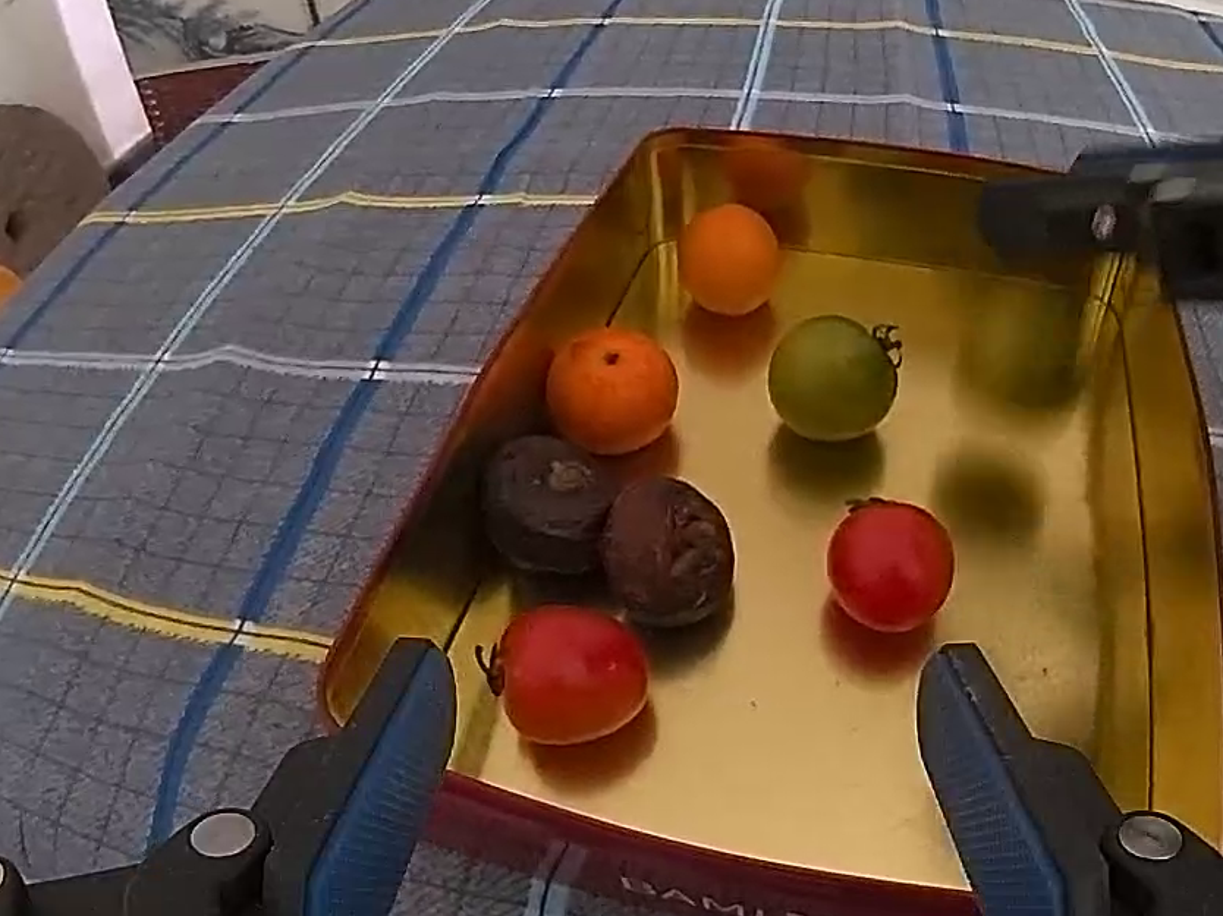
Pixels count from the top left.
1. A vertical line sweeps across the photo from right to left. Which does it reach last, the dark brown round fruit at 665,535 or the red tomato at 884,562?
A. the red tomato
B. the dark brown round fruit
B
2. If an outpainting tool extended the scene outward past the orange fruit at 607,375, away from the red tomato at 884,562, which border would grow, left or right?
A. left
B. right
A
